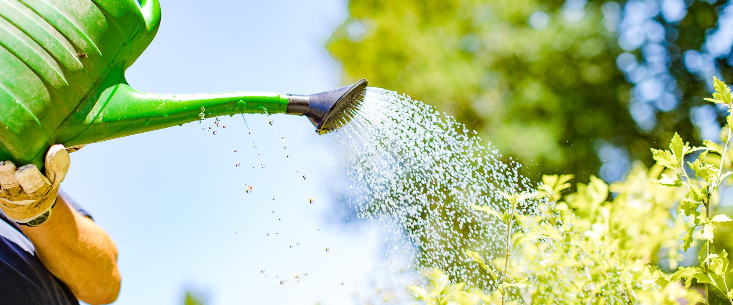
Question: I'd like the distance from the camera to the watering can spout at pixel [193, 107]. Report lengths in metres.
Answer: Relative to the camera, the watering can spout at pixel [193, 107] sits at a depth of 0.595 m.

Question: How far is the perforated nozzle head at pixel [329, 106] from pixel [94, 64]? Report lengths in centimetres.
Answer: From the perforated nozzle head at pixel [329, 106] to pixel [94, 64] it is 27.1 cm.

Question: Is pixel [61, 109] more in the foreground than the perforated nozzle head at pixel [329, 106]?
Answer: Yep.

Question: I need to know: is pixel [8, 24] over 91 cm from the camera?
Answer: Nope.

